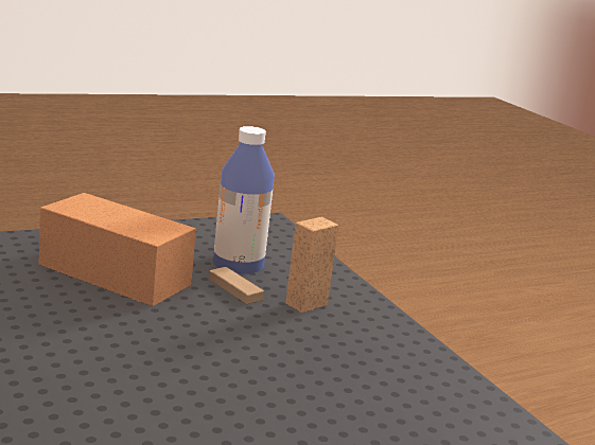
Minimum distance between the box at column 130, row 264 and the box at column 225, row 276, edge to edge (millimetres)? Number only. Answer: 26
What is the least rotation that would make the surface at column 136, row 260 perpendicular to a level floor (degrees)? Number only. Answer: 0
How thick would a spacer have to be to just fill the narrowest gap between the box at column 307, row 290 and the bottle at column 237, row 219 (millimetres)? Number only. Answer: 80
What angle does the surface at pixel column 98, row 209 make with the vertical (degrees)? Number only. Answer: 90
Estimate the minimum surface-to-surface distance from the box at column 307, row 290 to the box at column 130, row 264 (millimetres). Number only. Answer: 108
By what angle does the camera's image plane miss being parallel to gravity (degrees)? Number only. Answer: 21
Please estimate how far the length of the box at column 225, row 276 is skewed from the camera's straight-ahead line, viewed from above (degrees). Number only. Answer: 43
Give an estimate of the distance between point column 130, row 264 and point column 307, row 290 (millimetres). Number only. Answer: 187
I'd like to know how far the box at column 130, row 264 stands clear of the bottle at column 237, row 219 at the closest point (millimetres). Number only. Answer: 58
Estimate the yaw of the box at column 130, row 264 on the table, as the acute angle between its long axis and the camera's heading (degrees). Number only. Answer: 64
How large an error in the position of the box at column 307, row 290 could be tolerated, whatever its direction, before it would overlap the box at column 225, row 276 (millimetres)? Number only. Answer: 25
